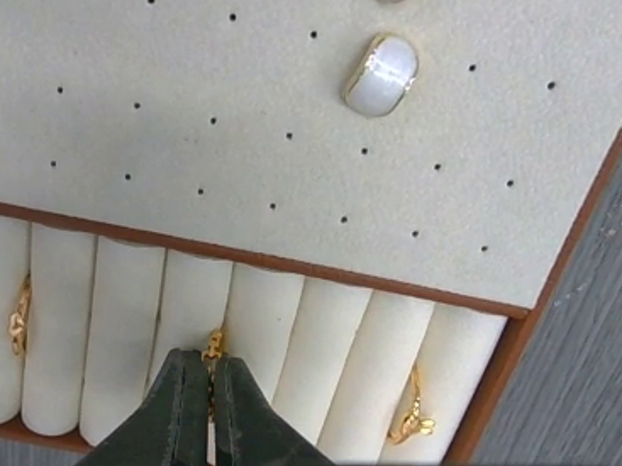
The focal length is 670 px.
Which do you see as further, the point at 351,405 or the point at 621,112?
the point at 351,405

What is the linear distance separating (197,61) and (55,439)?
0.098 meters

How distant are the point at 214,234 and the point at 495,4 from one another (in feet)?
0.214

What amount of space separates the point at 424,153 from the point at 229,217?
3.9 centimetres

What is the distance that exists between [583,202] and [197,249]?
0.076m

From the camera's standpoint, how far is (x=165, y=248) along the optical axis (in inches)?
5.37

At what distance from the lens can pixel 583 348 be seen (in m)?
0.179

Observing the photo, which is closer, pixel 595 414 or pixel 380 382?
pixel 380 382

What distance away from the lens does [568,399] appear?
0.186m

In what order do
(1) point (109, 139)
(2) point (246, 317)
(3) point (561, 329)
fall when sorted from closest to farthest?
(1) point (109, 139) → (2) point (246, 317) → (3) point (561, 329)

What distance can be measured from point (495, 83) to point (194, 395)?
0.076 metres

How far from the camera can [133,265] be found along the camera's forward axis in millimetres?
137

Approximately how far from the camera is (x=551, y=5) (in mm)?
121

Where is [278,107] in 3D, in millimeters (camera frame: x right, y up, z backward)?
(-6, 23, -125)

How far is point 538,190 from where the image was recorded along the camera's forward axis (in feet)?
0.439

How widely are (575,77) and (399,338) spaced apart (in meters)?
0.062

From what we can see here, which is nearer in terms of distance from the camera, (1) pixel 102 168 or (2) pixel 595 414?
(1) pixel 102 168

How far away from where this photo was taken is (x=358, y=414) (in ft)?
0.514

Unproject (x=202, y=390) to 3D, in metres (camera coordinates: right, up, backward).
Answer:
(-0.019, -0.028, -0.116)

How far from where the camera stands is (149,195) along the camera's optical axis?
0.130m

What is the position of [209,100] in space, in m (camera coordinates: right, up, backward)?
(-0.019, 0.024, -0.123)

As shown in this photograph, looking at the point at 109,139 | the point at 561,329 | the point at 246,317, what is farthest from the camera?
the point at 561,329

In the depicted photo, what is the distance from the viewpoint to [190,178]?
12.9 centimetres
